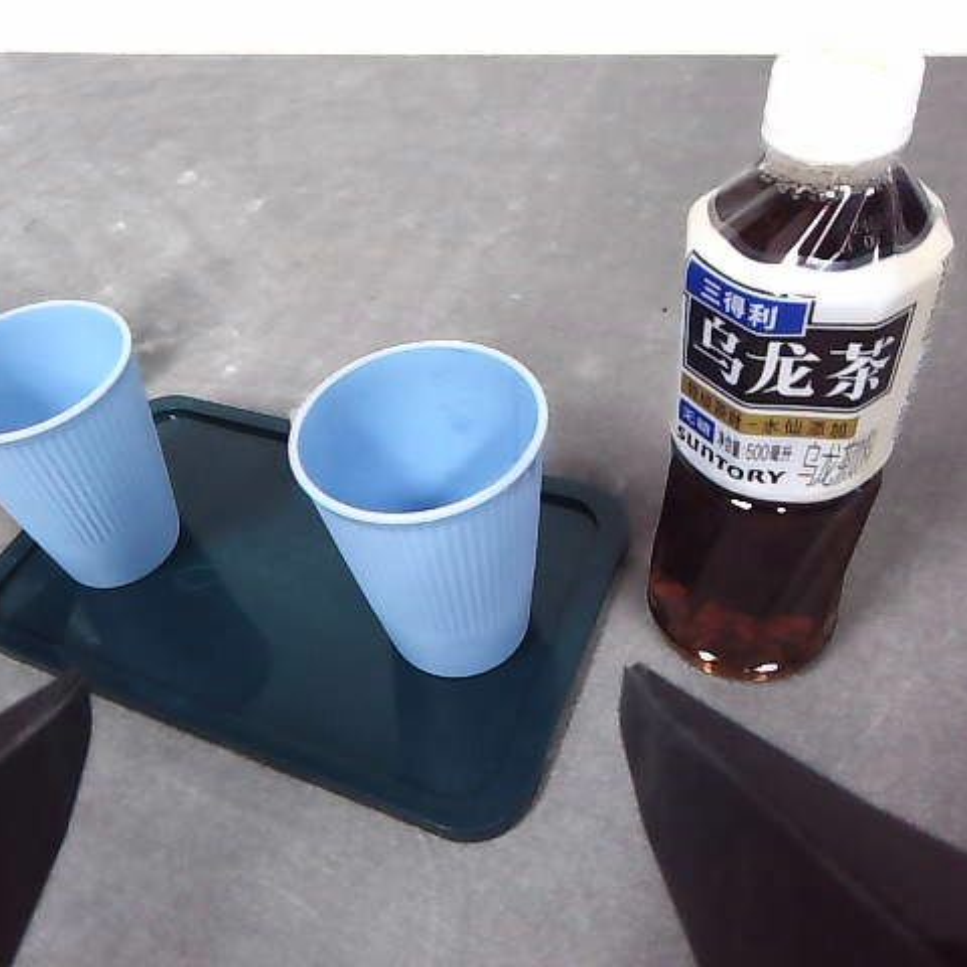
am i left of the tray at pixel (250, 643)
no
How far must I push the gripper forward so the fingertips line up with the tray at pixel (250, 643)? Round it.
around 0.21 m
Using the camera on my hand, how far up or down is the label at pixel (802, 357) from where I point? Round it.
0.02 m up
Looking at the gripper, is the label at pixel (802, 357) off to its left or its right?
right
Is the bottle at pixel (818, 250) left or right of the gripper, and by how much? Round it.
0.11 m to the right
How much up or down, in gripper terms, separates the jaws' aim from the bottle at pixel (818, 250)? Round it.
0.05 m up
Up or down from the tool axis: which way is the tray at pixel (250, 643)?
down
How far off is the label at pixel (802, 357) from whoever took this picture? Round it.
around 0.22 m
